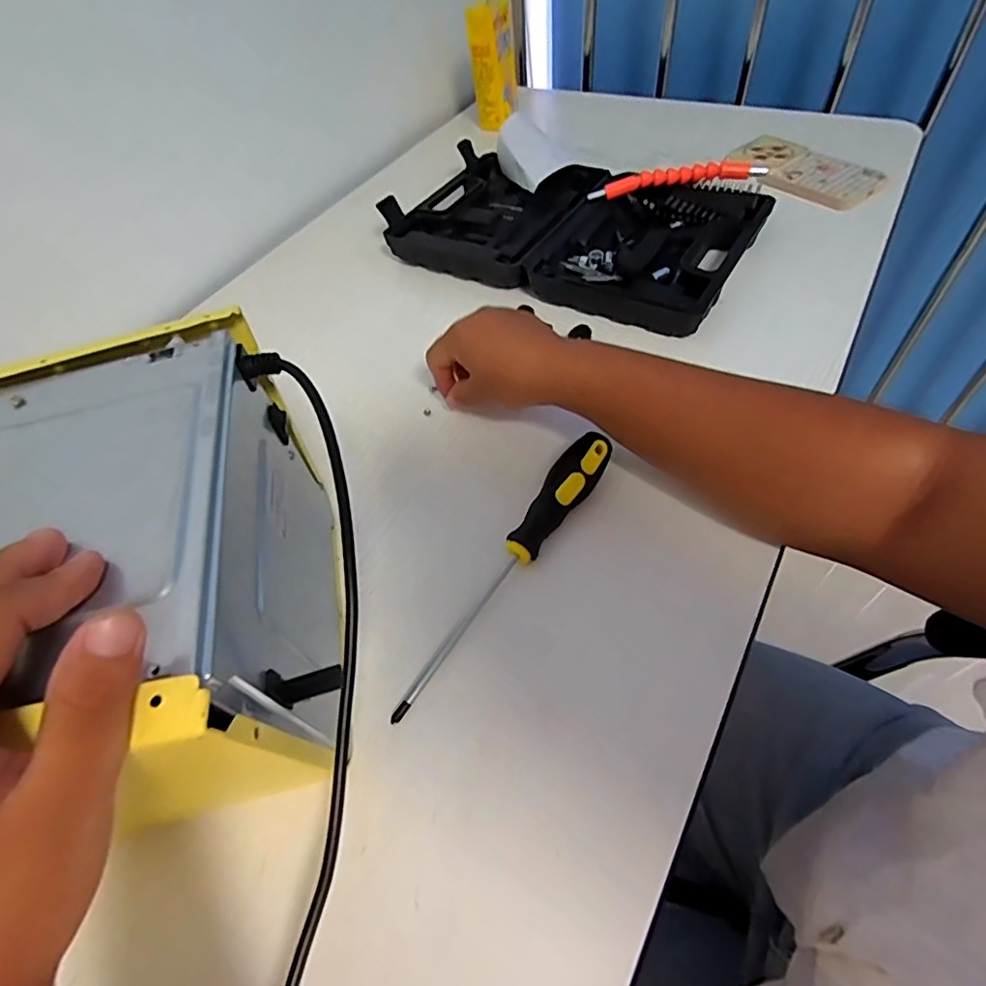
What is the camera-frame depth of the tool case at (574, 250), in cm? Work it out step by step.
Edges: (376, 205), (733, 268)
True span across the line of sight ~ 36.6 cm
Span in pixels = sqrt((733 - 376)**2 + (268 - 205)**2) = 363 px
Focal length ~ 550 px
Depth = focal length * true span / span in pixels = 550 * 36.6 / 363 = 55.5 cm
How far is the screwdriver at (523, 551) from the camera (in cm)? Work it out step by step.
Edges: (612, 446), (391, 714)
True span across the line of sight ~ 21.5 cm
Span in pixels = sqrt((612 - 391)**2 + (714 - 446)**2) = 347 px
Depth = focal length * true span / span in pixels = 550 * 21.5 / 347 = 34.1 cm
